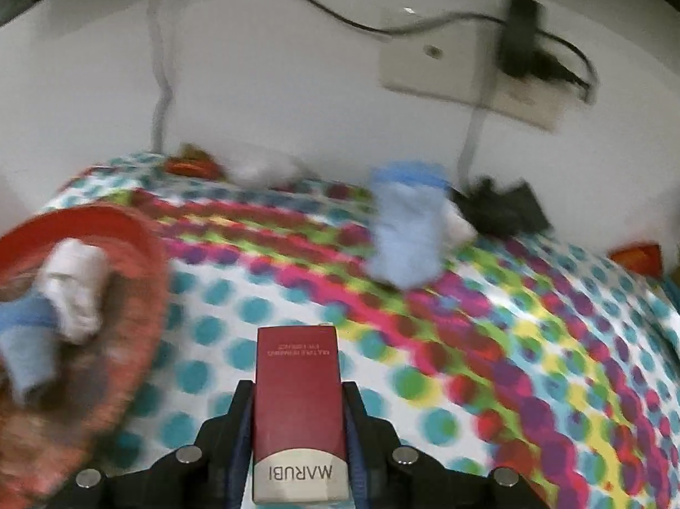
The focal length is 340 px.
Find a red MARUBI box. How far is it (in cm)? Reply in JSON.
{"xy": [299, 410], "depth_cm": 10.0}
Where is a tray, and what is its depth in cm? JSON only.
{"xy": [137, 305], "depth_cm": 24.8}
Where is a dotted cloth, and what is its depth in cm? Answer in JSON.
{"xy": [523, 388], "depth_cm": 18.5}
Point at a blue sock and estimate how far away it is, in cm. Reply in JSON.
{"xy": [407, 228], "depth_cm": 22.9}
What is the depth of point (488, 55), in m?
0.196
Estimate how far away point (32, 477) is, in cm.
14.8
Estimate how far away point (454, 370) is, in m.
0.200
